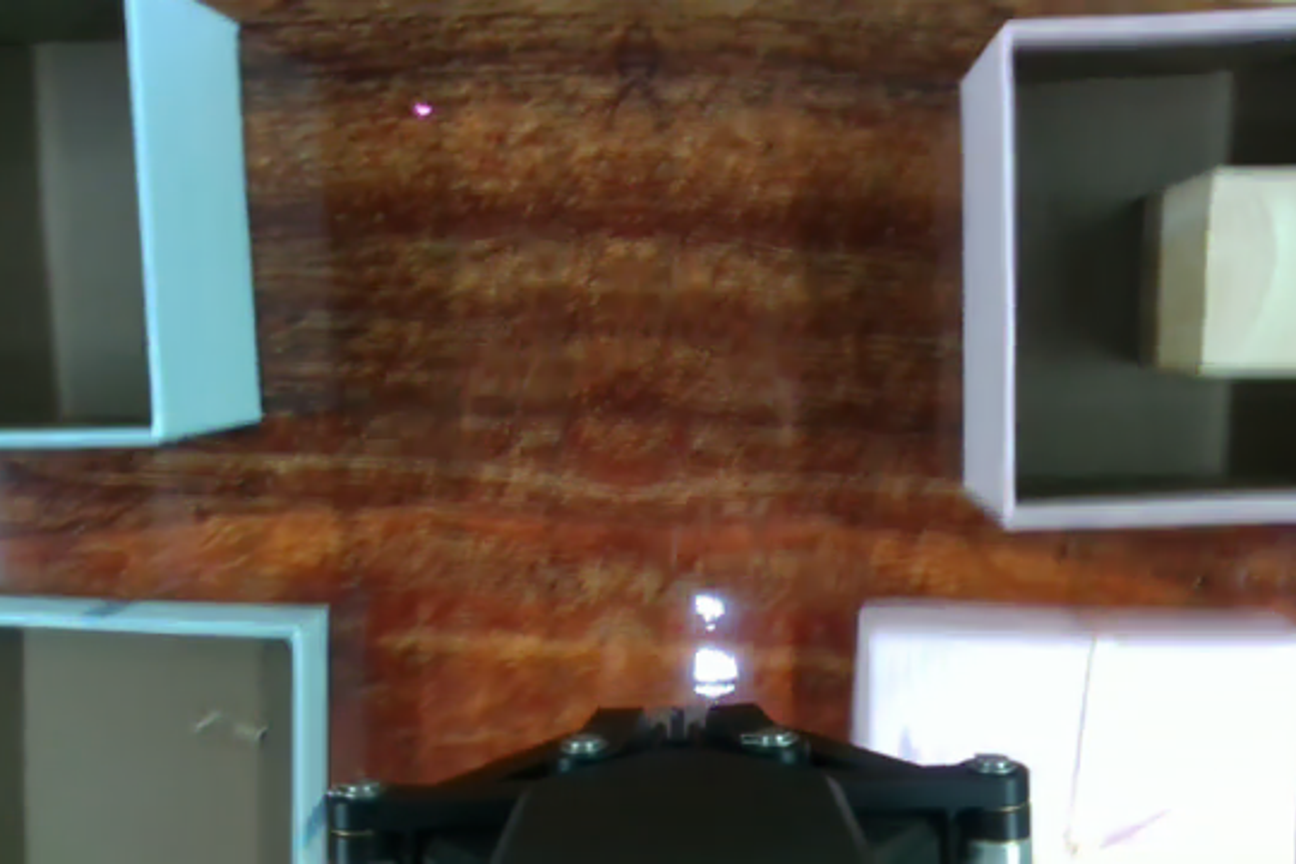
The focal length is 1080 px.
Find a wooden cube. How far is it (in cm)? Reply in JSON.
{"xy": [1282, 238], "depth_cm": 33.0}
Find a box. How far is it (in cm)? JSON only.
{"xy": [82, 308], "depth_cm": 42.0}
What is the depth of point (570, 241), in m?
0.408
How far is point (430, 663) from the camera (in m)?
0.428
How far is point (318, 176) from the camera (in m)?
0.411
